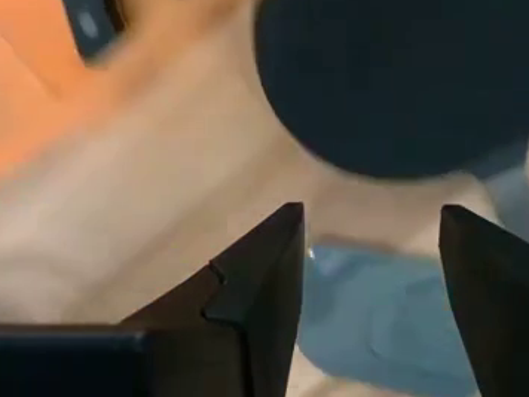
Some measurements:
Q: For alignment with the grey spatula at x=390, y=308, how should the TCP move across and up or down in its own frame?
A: 19 mm right, 86 mm down
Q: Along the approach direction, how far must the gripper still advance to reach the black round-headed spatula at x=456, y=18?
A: 70 mm
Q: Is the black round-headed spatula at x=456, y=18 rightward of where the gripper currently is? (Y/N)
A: Y
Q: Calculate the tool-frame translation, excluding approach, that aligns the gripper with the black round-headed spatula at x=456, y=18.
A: 34 mm right, 41 mm up
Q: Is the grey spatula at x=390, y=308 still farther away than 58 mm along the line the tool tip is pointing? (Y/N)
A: Y
